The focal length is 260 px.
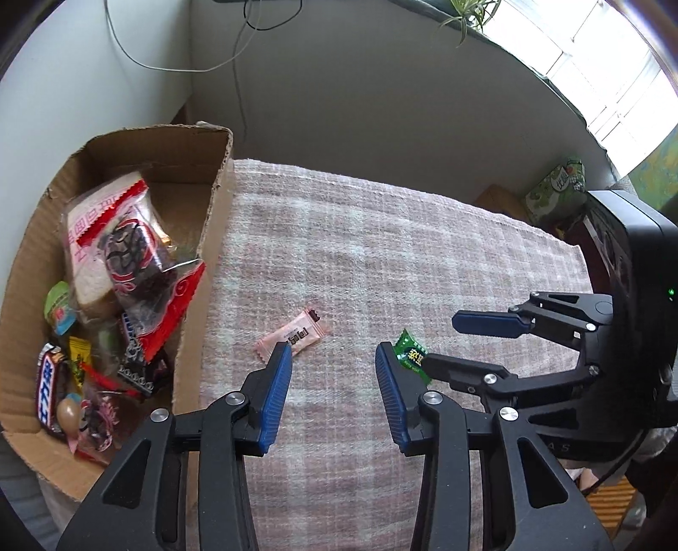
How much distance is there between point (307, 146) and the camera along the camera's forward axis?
628 mm

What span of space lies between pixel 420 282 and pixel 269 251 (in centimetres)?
12.9

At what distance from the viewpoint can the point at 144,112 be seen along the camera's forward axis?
0.921 ft

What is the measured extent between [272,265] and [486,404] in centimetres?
16.6

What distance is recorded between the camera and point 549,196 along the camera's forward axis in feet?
2.116

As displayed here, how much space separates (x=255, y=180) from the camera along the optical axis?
0.706 feet

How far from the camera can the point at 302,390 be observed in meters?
0.163

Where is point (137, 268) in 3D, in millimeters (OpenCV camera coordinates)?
(-88, -6, 92)

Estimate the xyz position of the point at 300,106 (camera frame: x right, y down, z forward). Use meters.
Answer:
(-0.080, -0.411, 0.510)

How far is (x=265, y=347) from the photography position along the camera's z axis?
166 mm

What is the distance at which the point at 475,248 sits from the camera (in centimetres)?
25.5

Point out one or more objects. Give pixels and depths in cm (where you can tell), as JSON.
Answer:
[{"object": "green wrapped candy", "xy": [410, 355], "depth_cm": 18.5}, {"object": "green packet", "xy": [555, 191]}, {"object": "pink wrapped candy", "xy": [293, 335], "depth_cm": 17.1}, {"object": "cardboard box", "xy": [214, 221]}]

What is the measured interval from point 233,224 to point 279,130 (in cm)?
50.6

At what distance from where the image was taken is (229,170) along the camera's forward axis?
0.159 metres

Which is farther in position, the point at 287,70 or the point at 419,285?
the point at 287,70

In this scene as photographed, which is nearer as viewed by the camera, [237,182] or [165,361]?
[165,361]

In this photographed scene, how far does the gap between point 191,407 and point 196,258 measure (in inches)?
3.18

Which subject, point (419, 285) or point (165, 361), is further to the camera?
point (419, 285)
